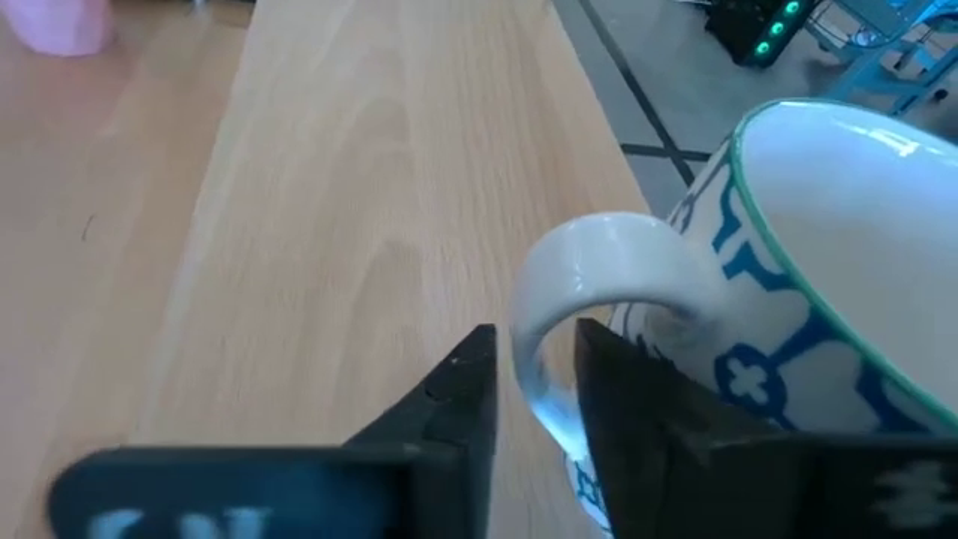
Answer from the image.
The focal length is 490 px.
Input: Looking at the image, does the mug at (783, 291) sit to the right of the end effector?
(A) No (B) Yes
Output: (B) Yes
